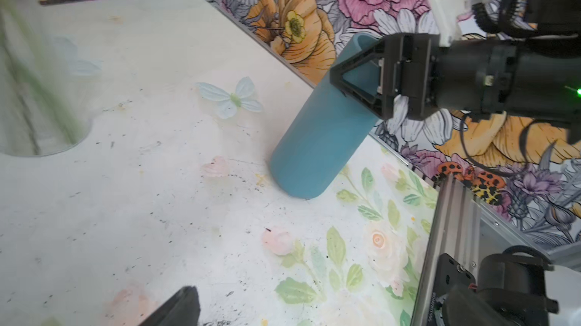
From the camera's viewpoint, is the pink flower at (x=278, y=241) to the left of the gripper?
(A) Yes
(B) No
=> A
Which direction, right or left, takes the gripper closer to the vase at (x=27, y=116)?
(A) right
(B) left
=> B
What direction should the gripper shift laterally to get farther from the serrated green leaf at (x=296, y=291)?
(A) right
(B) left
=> A
